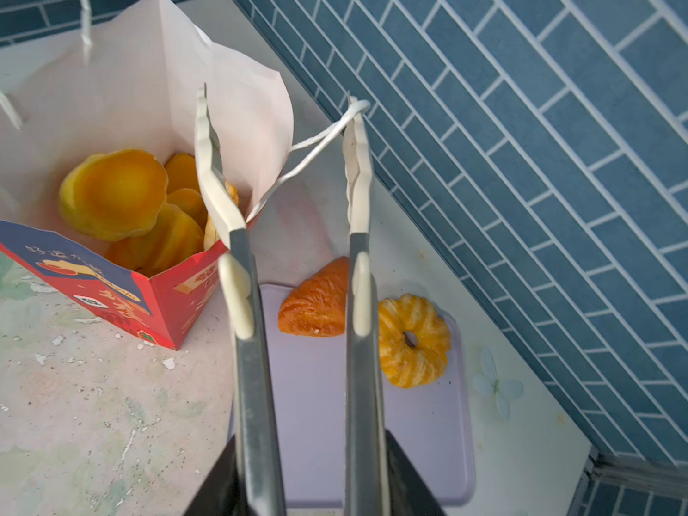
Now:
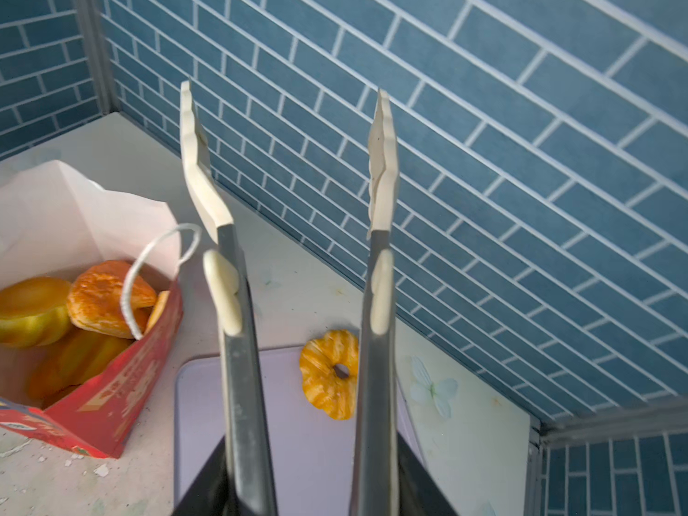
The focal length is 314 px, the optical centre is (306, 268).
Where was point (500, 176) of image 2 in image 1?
out of view
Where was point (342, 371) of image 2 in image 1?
[410, 341]
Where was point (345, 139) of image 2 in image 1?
[500, 79]
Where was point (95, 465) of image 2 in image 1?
[163, 356]
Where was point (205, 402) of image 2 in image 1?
[272, 329]
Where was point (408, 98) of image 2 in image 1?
[622, 38]
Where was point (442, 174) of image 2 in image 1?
[620, 152]
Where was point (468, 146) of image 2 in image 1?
[681, 123]
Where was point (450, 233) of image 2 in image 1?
[592, 228]
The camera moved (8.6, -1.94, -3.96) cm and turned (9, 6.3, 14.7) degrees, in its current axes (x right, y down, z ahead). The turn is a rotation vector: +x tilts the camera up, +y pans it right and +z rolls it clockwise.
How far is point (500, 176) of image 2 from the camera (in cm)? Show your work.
Same point in image 1: out of view, so can't triangulate
Depth ≈ 42.7 cm
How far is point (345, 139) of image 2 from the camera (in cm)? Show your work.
Same point in image 1: (500, 79)
Lens distortion: small, but non-square pixels can throw off triangulation
Depth ≈ 51.4 cm
